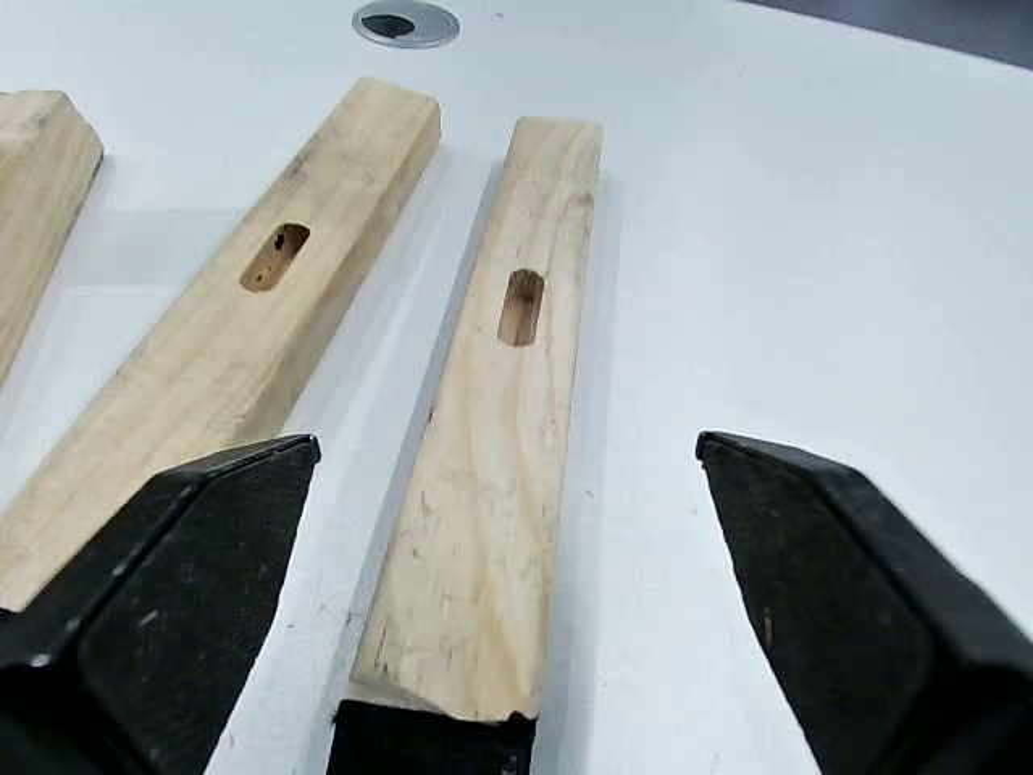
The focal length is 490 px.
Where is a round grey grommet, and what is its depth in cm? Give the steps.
Location: (396, 31)
Opposite edges: (352, 24), (459, 24)
Span in the image = 459 - 352 = 107 px
Physical span ~ 6.1 cm
Depth = focal length * physical span / span in the image = 490 * 6.1 / 107 = 27.9 cm
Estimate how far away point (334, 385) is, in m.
0.153
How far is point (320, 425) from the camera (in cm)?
14.5
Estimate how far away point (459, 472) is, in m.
0.119
